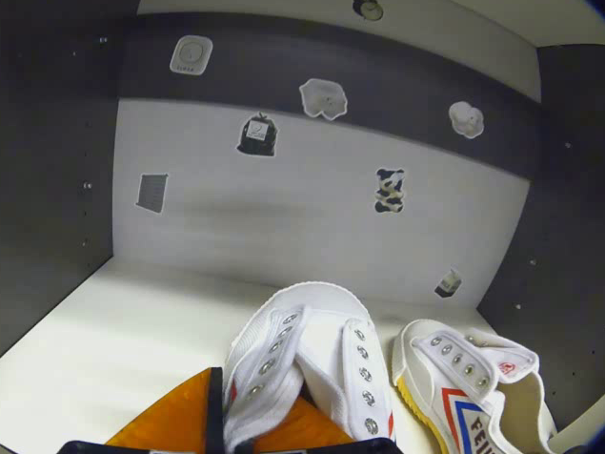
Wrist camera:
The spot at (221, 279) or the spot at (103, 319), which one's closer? The spot at (103, 319), I think.
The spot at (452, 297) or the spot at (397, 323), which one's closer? The spot at (397, 323), I think.
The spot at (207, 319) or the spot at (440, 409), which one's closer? The spot at (440, 409), I think.
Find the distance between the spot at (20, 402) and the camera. Approximately 9.3 cm.
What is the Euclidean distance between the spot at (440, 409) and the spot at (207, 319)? My estimate is 21.0 cm.
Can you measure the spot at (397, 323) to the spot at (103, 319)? The distance is about 28.1 cm.
